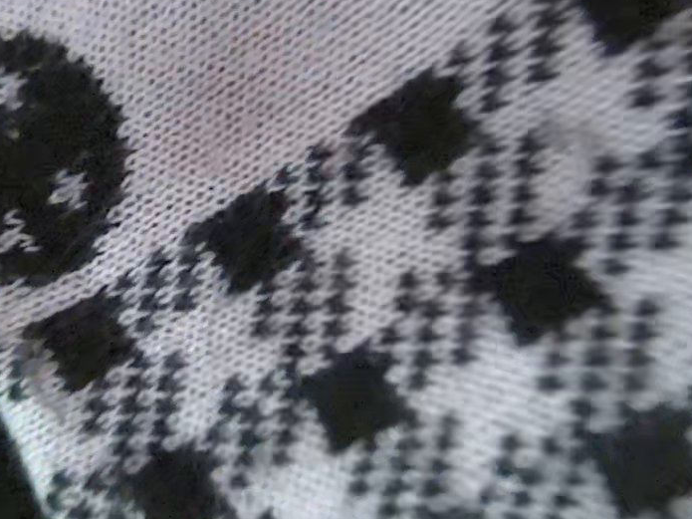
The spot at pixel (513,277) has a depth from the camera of 6.9in.
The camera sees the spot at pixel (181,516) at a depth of 6.6in.
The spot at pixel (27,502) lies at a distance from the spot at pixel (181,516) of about 1.7in.
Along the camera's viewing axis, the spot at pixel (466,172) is 6.9in out.
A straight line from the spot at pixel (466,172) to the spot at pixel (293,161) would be 1.6in long.
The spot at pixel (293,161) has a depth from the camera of 6.8in.
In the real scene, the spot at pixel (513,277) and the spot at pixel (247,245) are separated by 2.5in, point to point.
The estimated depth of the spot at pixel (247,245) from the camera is 6.7in.
